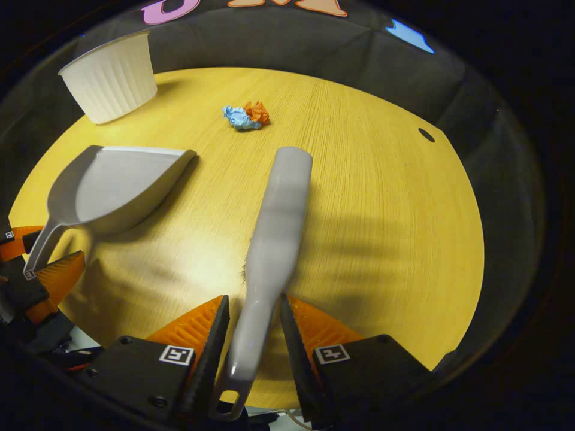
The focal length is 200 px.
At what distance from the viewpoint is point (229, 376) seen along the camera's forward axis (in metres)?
0.07

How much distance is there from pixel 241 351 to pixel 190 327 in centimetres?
3.4

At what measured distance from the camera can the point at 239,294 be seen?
151 mm

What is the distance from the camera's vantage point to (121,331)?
107 millimetres

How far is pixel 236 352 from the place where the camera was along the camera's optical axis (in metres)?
0.08

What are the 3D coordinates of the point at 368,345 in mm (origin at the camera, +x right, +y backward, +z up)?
(41, -66, -64)

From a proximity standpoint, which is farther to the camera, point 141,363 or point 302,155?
point 302,155

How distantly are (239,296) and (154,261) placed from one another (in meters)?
0.09

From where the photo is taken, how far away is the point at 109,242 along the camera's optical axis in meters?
0.15

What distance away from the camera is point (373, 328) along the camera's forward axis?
0.499 feet

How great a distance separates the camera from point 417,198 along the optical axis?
0.23 m

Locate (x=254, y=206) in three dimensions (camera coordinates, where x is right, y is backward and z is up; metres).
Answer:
(-0.031, -0.187, 0.010)

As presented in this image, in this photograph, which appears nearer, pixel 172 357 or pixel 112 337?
pixel 172 357

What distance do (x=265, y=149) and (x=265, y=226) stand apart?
0.455 ft

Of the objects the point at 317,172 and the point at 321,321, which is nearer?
the point at 321,321

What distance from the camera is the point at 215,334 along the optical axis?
0.261 feet
